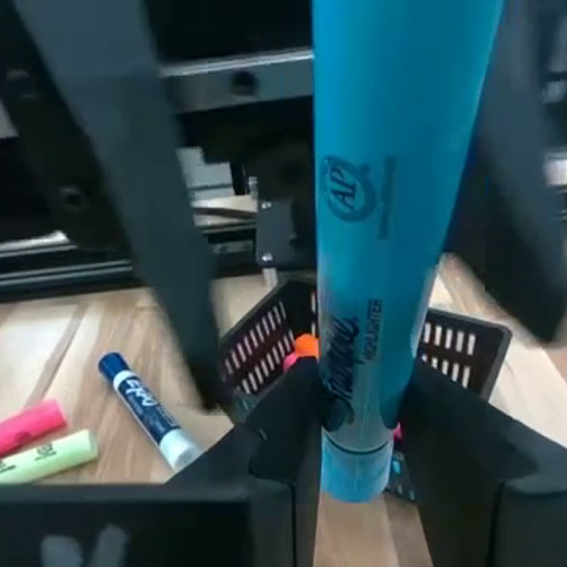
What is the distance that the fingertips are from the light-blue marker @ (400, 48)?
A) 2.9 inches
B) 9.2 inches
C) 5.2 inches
A
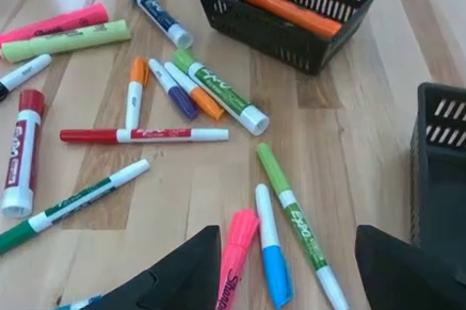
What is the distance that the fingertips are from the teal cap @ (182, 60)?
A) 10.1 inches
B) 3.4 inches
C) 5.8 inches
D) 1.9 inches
A
